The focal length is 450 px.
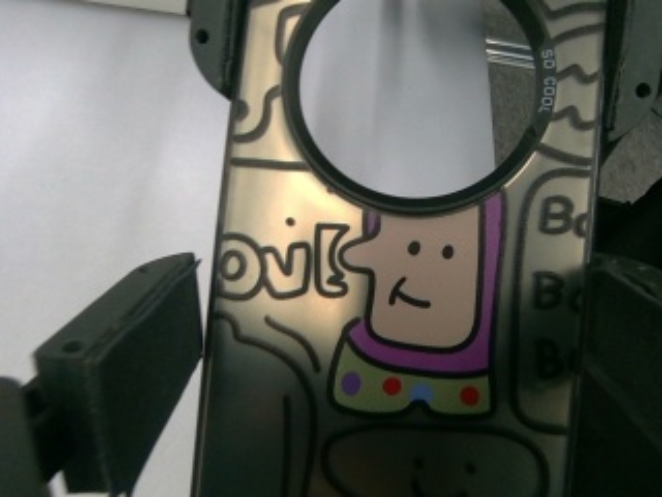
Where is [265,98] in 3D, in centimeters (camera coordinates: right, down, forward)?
(-1.3, -3.1, 9.2)

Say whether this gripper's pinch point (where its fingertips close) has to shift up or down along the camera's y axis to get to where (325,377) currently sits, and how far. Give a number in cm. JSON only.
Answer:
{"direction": "down", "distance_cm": 1.8}

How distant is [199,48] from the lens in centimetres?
9.2

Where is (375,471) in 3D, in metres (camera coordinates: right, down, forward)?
(0.009, 0.043, 0.086)

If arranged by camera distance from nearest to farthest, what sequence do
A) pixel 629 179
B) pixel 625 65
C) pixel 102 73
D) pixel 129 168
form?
pixel 625 65 < pixel 129 168 < pixel 102 73 < pixel 629 179

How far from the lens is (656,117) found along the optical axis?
115.1 centimetres

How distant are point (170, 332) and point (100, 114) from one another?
0.582 ft

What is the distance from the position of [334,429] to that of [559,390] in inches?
1.72

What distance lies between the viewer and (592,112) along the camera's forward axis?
0.086 meters

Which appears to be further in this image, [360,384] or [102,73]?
[102,73]

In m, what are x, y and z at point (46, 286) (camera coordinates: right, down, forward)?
(-0.112, 0.015, 0.179)

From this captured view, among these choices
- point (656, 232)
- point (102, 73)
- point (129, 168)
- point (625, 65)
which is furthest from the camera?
point (656, 232)

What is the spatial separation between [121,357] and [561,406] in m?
0.077

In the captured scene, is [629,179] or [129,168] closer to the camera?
[129,168]

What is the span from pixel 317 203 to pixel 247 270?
19 millimetres

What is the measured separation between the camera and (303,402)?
8.8 centimetres

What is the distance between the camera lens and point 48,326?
0.173 m

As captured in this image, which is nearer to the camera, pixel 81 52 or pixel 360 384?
pixel 360 384

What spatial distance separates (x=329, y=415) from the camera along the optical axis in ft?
0.286

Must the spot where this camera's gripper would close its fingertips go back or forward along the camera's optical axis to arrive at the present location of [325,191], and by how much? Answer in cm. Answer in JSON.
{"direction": "back", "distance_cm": 2.4}

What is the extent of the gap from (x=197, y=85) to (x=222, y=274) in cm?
17.0

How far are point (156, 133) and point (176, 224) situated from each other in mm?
51

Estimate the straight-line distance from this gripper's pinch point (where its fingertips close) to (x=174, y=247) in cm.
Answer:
11.1

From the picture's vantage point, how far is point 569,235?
0.085m

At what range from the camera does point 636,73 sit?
3.29 inches

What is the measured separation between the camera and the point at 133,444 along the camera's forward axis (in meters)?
0.069

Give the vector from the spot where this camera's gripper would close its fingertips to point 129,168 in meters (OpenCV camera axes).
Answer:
(-0.104, -0.044, 0.093)
